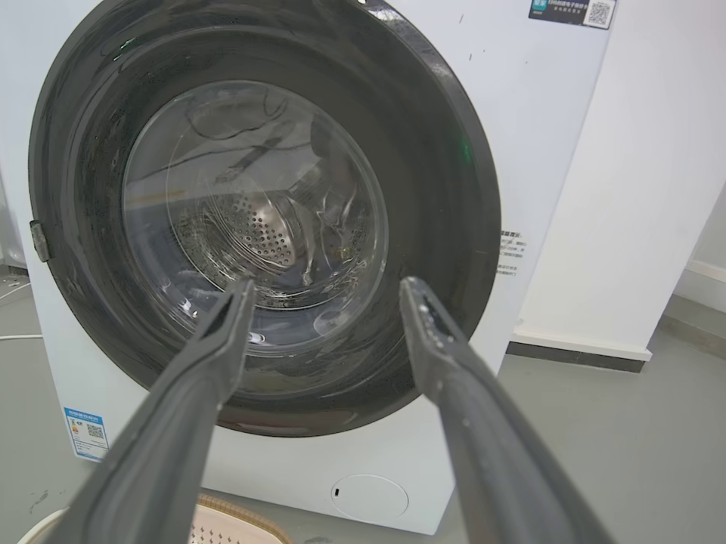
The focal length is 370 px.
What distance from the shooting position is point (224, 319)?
0.095 metres

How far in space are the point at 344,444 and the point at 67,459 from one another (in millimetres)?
521

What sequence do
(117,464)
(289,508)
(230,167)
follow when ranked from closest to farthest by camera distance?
(117,464), (230,167), (289,508)

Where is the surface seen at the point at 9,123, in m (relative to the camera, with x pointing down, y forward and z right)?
(-0.163, 0.354, -0.385)

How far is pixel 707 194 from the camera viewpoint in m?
0.894

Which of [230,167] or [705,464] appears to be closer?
[230,167]

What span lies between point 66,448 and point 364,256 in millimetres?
682

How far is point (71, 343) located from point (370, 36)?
535 mm

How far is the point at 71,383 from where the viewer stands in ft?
1.661

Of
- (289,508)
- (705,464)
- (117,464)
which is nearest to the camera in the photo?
(117,464)

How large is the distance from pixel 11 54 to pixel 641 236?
46.84 inches

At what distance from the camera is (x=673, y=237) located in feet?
3.072

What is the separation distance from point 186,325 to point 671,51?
1035 millimetres

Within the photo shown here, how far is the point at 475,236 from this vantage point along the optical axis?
0.334 metres

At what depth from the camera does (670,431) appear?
2.968 feet

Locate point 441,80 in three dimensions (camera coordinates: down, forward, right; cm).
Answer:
(-14.4, 28.4, 5.8)

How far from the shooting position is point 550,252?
961 millimetres

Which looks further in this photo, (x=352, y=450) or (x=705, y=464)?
(x=705, y=464)

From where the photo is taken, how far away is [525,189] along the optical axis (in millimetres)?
368

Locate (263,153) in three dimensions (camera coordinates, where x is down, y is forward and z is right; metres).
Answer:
(-0.128, 0.392, -0.108)

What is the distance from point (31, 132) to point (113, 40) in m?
0.139

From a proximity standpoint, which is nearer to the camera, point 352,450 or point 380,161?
point 380,161

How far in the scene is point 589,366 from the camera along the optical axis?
1106mm
